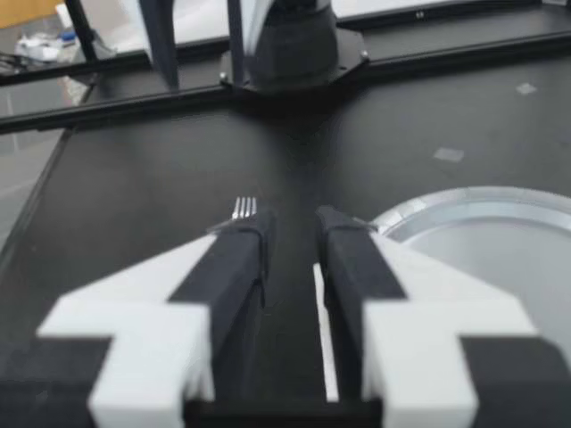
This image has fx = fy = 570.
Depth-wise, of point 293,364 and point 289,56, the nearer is point 293,364.
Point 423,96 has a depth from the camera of 67 cm.
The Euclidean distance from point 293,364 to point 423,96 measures 40 cm.
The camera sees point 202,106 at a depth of 75 cm.
